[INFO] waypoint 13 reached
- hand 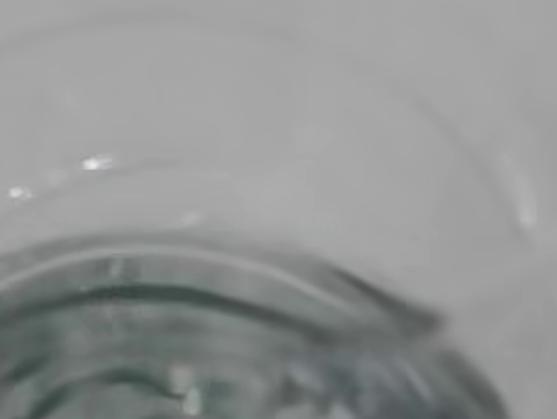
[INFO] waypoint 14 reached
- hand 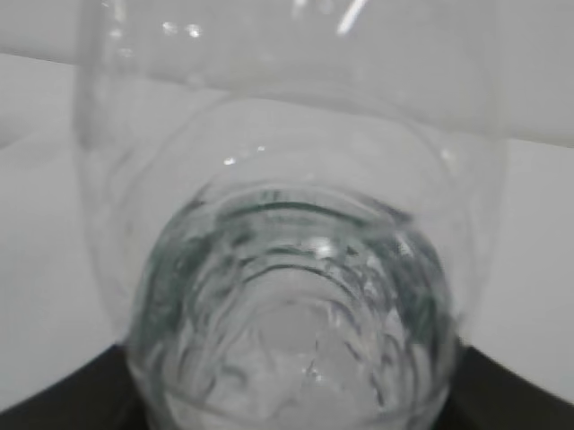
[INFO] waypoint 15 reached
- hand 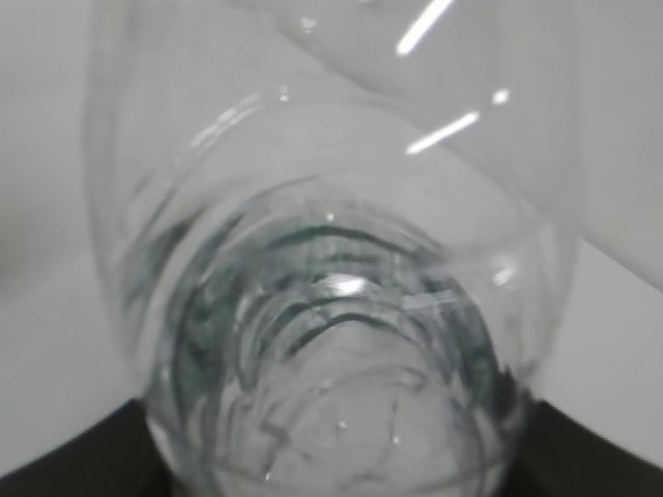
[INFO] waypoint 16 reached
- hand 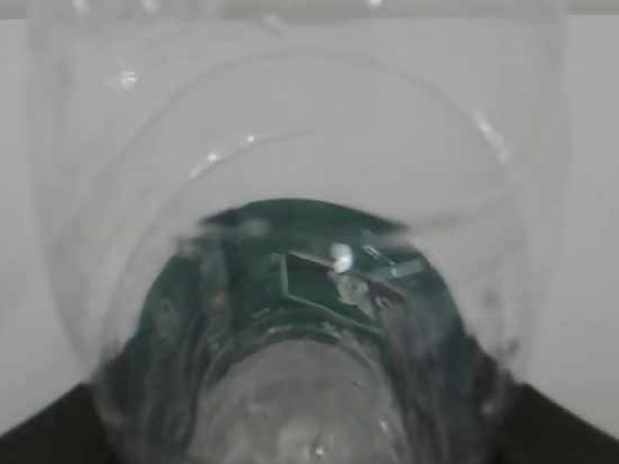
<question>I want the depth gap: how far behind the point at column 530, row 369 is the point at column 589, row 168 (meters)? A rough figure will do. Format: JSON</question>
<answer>{"value_m": 0.06}</answer>
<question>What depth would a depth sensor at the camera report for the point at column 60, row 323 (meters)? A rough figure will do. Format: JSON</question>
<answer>{"value_m": 0.19}</answer>
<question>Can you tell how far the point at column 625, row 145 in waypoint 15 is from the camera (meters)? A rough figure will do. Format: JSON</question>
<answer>{"value_m": 0.44}</answer>
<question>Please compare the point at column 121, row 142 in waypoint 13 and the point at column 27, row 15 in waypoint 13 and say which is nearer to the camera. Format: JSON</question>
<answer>{"value": "point at column 121, row 142 in waypoint 13"}</answer>
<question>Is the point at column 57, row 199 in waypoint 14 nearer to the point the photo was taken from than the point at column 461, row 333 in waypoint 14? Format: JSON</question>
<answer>{"value": false}</answer>
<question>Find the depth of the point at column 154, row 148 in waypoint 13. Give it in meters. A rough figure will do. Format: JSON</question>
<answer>{"value_m": 0.28}</answer>
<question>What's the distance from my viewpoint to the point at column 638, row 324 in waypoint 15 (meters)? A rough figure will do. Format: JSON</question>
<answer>{"value_m": 0.41}</answer>
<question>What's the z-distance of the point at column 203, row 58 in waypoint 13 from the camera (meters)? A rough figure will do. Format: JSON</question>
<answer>{"value_m": 0.31}</answer>
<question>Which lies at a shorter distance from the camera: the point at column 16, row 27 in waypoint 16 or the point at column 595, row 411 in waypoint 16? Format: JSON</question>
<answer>{"value": "point at column 595, row 411 in waypoint 16"}</answer>
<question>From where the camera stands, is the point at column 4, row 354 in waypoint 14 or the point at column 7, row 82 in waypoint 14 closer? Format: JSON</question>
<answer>{"value": "point at column 4, row 354 in waypoint 14"}</answer>
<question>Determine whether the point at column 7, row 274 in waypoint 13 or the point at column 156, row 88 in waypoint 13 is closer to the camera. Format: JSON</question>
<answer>{"value": "point at column 7, row 274 in waypoint 13"}</answer>
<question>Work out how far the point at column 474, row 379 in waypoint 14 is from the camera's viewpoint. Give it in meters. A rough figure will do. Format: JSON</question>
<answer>{"value_m": 0.07}</answer>
